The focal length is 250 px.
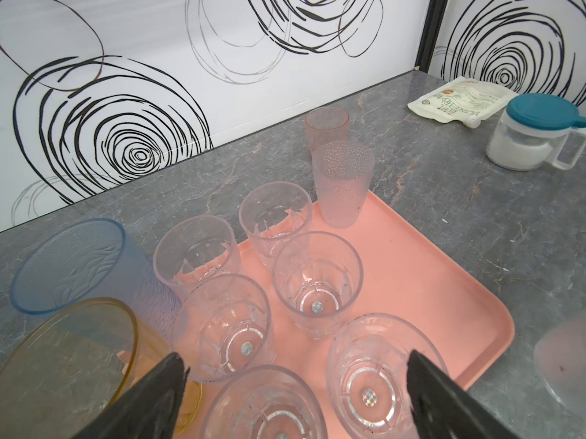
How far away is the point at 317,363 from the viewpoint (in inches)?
10.20

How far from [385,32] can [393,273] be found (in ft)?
1.921

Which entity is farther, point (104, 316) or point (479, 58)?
point (479, 58)

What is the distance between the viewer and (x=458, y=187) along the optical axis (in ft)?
1.293

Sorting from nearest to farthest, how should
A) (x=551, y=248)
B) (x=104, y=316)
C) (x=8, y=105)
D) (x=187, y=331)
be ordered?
(x=104, y=316), (x=187, y=331), (x=551, y=248), (x=8, y=105)

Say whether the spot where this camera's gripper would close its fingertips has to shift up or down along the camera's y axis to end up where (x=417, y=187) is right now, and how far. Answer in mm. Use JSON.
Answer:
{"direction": "up", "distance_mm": 101}

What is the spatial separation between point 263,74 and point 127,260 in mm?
475

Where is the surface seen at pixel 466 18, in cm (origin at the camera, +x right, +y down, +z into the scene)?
(41.0, -44.4, 58.2)

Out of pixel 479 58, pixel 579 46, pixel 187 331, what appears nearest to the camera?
pixel 187 331

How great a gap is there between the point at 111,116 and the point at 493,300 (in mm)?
649

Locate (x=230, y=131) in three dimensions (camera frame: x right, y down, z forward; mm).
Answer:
(-145, -190, 578)

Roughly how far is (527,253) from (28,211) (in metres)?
0.831

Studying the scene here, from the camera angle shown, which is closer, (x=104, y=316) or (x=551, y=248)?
(x=104, y=316)

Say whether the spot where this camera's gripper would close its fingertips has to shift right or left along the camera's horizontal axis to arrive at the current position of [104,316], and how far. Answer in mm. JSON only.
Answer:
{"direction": "left", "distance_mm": 137}

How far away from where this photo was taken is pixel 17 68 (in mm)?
380

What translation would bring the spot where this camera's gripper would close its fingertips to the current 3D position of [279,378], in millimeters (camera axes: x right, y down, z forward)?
(-11, 61, 93)

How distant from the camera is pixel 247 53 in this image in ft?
1.655

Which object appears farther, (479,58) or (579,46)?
(479,58)

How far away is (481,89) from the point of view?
546 mm

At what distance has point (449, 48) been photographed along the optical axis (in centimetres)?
63.9

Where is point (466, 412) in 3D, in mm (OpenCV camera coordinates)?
(45, 47, 62)

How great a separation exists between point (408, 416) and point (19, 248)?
1.985 ft

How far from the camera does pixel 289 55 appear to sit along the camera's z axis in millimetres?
541

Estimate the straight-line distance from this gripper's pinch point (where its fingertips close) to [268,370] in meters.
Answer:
0.103

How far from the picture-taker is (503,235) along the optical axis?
330mm

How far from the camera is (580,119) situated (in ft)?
1.100

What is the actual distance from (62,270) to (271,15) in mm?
518
